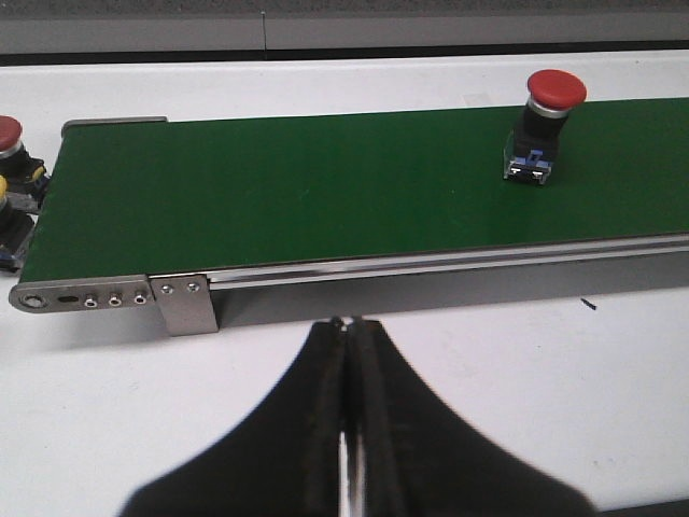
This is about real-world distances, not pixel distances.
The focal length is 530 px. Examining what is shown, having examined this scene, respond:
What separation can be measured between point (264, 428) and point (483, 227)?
0.314 metres

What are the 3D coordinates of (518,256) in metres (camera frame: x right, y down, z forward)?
(0.118, 0.014, 0.362)

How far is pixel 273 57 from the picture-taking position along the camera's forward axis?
0.611 meters

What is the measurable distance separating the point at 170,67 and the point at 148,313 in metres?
0.316

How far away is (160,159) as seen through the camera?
394 millimetres

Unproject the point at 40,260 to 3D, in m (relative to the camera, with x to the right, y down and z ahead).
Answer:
(-0.187, 0.014, 0.329)

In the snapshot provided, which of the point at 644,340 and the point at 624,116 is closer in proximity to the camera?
the point at 644,340

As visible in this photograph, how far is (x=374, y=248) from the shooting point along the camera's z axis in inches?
13.72

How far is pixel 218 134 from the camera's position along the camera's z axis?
416 millimetres

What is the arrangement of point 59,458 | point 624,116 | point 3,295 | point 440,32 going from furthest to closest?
point 440,32, point 624,116, point 3,295, point 59,458

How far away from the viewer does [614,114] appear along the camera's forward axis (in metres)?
0.460

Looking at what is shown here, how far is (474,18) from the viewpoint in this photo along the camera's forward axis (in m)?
0.607

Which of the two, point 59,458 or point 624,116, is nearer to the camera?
point 59,458

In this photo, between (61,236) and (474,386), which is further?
(474,386)

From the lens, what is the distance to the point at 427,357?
37.9 centimetres

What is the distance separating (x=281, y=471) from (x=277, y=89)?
21.63 inches

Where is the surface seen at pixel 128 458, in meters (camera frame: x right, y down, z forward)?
(-0.131, 0.134, 0.324)

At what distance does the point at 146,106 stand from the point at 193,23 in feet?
0.345

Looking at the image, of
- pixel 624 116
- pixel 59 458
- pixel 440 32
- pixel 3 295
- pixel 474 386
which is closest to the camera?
pixel 59 458

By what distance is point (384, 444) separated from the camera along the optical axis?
6.5 cm

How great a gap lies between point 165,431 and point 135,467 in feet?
0.084

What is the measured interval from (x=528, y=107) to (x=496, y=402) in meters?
0.201

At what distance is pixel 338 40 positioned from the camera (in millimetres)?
608
